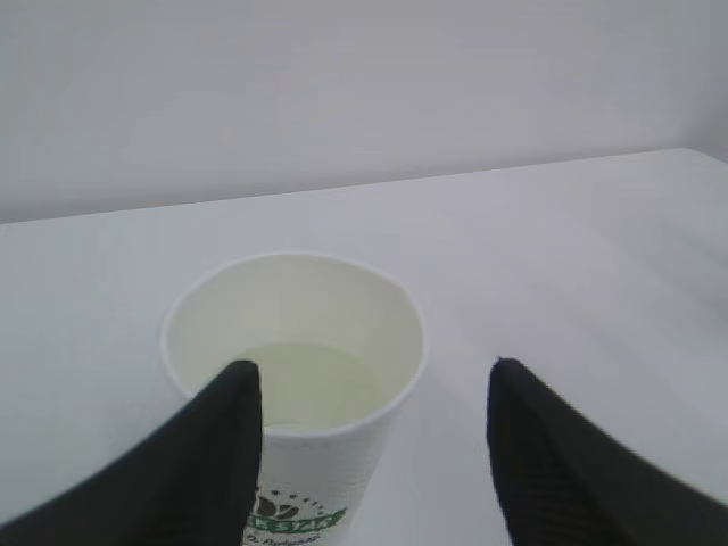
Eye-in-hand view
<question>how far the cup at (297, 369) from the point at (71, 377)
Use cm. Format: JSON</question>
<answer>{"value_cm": 14.4}</answer>
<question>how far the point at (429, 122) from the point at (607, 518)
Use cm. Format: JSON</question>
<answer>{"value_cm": 51.0}</answer>
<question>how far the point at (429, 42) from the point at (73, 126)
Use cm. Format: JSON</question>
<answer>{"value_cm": 29.7}</answer>
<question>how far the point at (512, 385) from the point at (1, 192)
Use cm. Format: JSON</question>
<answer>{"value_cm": 42.9}</answer>
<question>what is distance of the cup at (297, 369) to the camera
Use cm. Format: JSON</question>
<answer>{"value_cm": 24.0}</answer>
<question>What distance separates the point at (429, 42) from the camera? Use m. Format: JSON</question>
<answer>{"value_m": 0.497}</answer>
